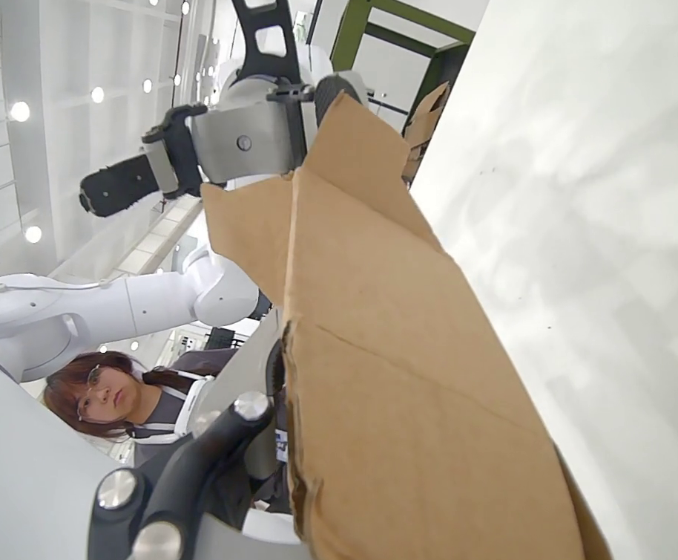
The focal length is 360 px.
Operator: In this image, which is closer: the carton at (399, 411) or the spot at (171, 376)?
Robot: the carton at (399, 411)
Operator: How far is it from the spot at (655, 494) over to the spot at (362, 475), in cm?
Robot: 21.1 centimeters
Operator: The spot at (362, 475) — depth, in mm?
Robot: 58 millimeters
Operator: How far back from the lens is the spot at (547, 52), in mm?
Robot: 360 millimeters
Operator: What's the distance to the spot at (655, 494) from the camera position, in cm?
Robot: 17.4 centimeters
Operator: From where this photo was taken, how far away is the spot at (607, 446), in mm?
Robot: 207 millimeters
